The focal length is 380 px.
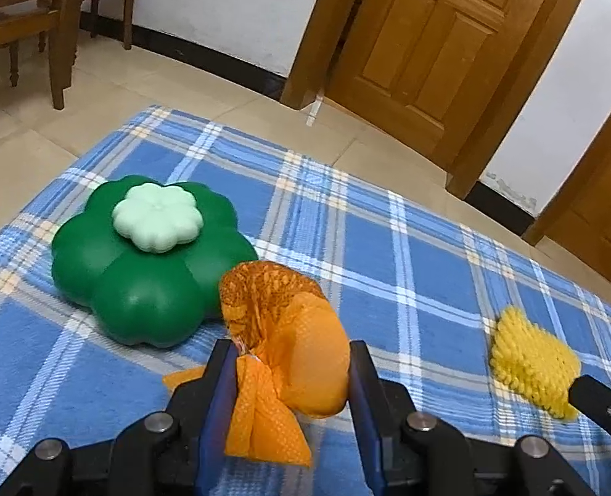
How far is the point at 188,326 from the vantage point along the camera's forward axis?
0.14 meters

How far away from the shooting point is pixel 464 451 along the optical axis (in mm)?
65

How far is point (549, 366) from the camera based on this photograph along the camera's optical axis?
19.4cm

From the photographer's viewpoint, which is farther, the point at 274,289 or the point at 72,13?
the point at 72,13

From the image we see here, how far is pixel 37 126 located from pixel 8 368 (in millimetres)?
1379

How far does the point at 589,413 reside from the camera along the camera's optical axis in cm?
14.0

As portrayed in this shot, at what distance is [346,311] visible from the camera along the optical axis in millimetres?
194

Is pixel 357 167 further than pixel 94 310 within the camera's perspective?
Yes

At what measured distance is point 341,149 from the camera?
1.58m

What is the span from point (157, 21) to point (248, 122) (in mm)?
912

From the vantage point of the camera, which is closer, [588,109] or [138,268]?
[138,268]

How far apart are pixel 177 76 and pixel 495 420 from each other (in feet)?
6.20

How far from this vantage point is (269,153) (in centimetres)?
28.0

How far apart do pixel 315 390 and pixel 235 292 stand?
43 mm

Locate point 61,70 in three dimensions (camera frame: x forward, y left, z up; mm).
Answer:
(1132, 943, 697)

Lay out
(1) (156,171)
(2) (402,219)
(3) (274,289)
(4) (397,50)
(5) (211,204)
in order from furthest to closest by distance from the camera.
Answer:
(4) (397,50), (2) (402,219), (1) (156,171), (5) (211,204), (3) (274,289)

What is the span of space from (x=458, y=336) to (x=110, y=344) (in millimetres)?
186

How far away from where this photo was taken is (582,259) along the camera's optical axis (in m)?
1.75

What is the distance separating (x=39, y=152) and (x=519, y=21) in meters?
1.95

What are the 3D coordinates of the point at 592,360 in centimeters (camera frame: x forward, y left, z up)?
(23.9, -24.0, -9.2)

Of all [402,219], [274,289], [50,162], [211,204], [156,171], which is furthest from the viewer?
[50,162]

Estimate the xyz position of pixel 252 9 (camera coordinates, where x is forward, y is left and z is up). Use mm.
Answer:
(1505, 240, 1114)

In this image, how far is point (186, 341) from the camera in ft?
0.50
